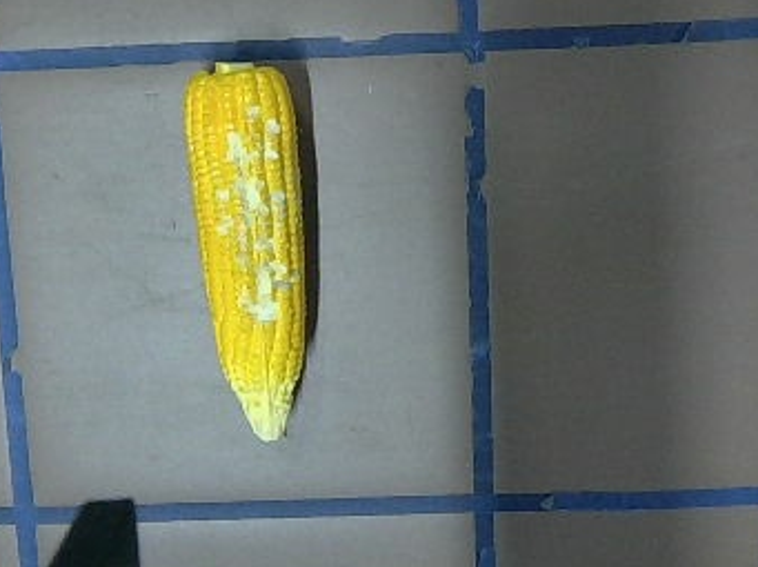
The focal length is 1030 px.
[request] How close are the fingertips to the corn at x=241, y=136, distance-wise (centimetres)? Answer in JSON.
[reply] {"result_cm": 30.9}
